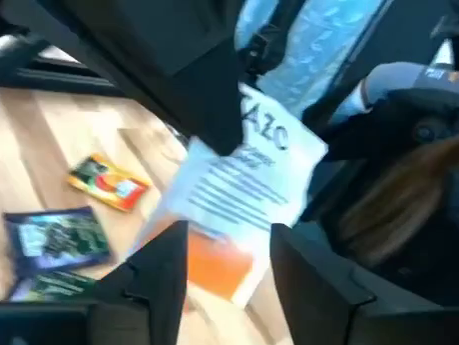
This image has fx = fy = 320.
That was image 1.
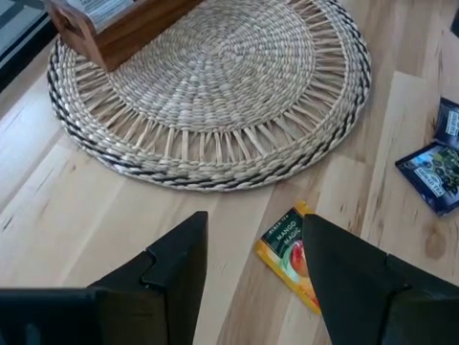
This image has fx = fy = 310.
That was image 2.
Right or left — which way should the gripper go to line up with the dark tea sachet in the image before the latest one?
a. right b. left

b

